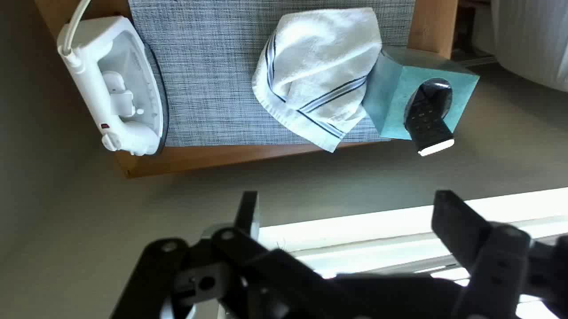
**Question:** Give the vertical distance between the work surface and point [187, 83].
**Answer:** Its height is 0 millimetres.

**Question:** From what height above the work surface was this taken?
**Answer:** The camera is at 564 millimetres.

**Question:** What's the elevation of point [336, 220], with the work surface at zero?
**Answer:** It's 113 millimetres up.

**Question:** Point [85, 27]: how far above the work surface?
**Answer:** It's 62 millimetres up.

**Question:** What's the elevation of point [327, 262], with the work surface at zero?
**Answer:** It's 139 millimetres up.

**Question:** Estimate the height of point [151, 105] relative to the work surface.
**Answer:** Its height is 41 millimetres.

